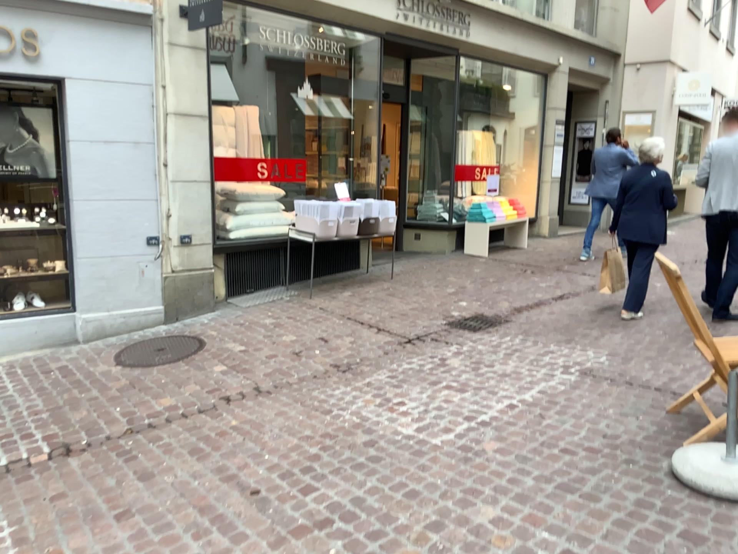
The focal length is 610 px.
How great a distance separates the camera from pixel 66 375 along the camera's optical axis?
15.4 ft

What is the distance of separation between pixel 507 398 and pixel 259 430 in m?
1.48

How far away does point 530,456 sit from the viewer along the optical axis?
292cm

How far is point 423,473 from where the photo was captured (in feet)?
9.32

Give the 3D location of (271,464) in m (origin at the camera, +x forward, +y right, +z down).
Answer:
(3.05, -0.46, 0.94)

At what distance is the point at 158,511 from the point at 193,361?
7.33 feet

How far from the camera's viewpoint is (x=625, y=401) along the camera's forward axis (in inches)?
137

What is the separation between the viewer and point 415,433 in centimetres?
329

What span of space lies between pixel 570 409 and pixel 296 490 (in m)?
1.63

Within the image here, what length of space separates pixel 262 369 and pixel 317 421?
1.12 meters

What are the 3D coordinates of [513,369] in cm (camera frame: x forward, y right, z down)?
(417, 103, 63)

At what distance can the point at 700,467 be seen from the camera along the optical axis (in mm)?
2547

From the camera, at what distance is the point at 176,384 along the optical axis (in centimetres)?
434

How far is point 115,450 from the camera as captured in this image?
11.0 ft

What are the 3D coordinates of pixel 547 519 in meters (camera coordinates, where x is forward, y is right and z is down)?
(2.39, 0.73, 0.95)

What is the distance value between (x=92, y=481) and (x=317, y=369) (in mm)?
1794

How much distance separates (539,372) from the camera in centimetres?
407
